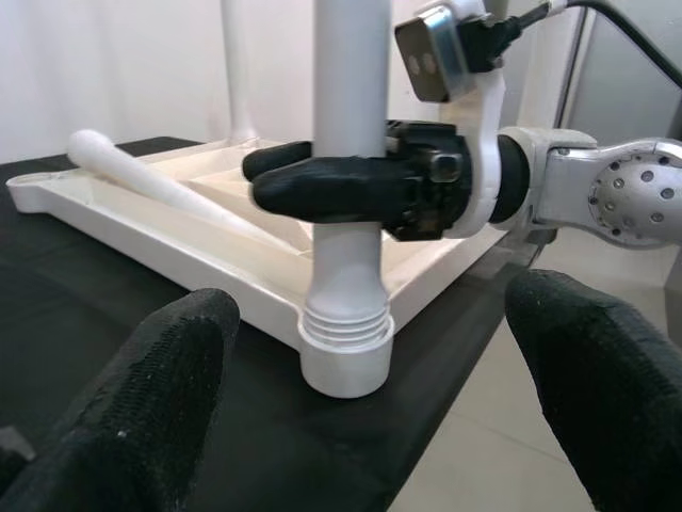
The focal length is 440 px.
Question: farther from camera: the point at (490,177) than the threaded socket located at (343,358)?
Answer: No.

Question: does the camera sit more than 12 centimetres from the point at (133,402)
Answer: No.

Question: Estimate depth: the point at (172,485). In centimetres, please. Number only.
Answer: 6.4

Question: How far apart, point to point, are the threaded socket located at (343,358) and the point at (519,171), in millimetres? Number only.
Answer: 137

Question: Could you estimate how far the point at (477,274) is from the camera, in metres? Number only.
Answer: 0.396

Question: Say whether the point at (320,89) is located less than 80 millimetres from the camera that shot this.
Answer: No.

